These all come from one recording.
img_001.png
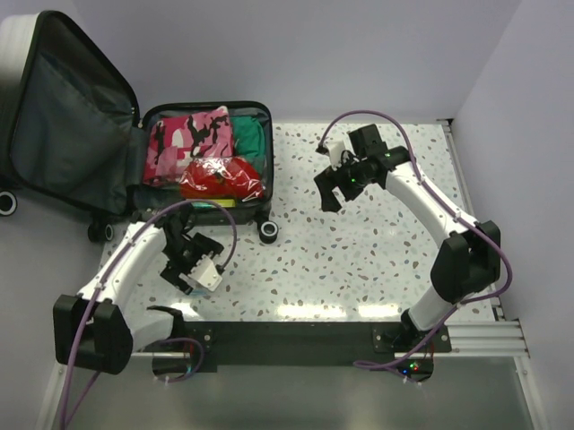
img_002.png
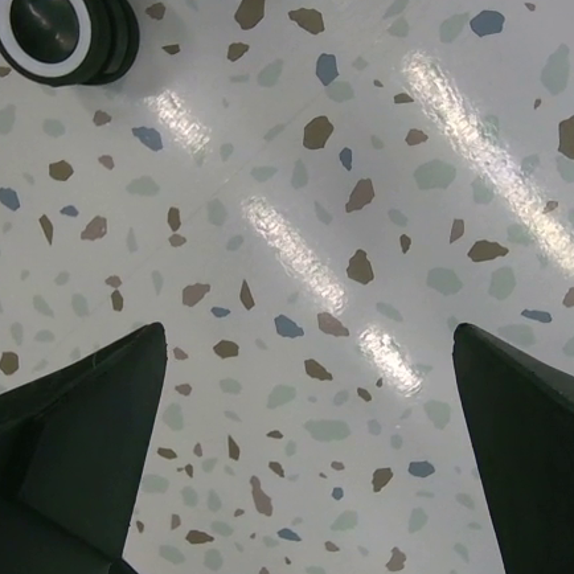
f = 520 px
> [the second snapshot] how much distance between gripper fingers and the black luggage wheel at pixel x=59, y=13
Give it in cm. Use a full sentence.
Distance from the claw tips to the black luggage wheel at pixel x=59, y=13 is estimated at 20 cm.
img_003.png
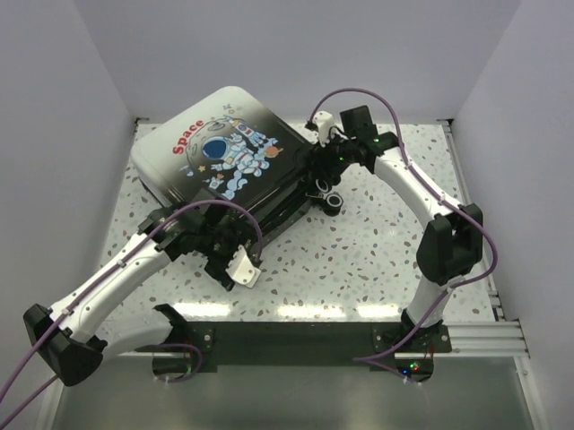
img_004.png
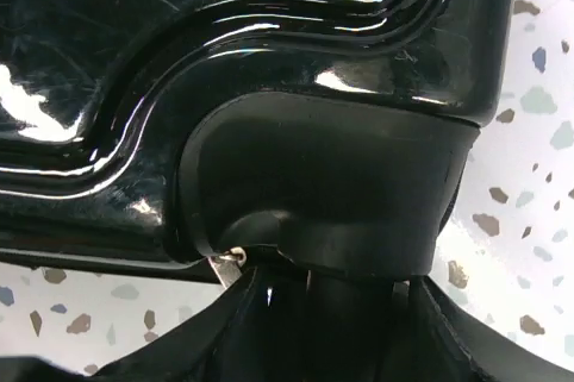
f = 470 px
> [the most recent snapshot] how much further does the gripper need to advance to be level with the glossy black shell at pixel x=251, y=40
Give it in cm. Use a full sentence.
The gripper's remaining advance to be level with the glossy black shell at pixel x=251, y=40 is 1 cm.
